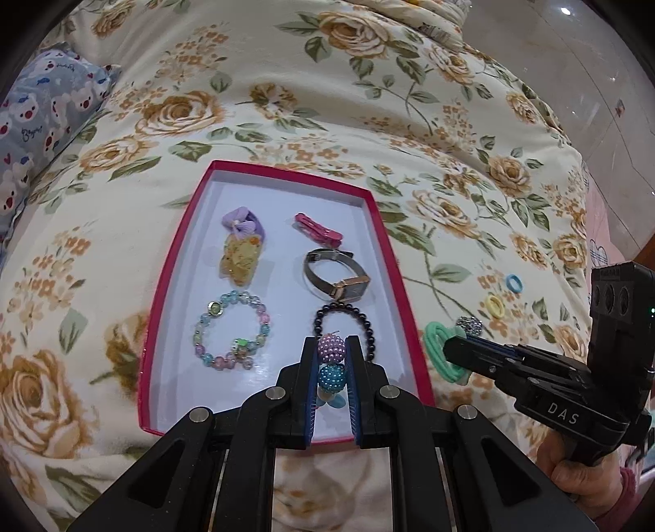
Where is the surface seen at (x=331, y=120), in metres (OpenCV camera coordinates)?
(0.000, -0.350, 0.471)

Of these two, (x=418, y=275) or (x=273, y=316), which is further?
(x=418, y=275)

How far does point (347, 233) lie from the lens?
300 mm

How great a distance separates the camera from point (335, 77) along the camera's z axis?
40.3 centimetres

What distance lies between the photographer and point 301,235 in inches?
10.70

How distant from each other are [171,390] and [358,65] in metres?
0.62

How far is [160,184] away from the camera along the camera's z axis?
268 mm

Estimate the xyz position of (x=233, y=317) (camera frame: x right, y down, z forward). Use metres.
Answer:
(-0.079, 0.030, 0.191)

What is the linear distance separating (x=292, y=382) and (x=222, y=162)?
28.0 cm

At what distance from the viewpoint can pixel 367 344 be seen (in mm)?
219

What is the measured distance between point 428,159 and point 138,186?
579 mm

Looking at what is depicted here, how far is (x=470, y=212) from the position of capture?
17.68 inches

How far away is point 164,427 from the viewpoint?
12.2 centimetres

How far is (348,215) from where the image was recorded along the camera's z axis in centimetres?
32.0

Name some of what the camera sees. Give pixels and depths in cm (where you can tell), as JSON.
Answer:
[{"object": "black bead bracelet", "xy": [346, 323]}, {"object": "purple hair tie", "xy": [242, 218]}, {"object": "colourful bead bracelet", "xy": [330, 360]}, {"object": "pastel bead bracelet", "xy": [231, 329]}, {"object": "wristwatch", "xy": [336, 276]}, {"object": "pink clip", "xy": [318, 229], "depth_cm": 27.0}]

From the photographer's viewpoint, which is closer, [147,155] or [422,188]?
[147,155]

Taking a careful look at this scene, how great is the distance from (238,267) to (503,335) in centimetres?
32.8

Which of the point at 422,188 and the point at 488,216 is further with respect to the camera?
the point at 488,216
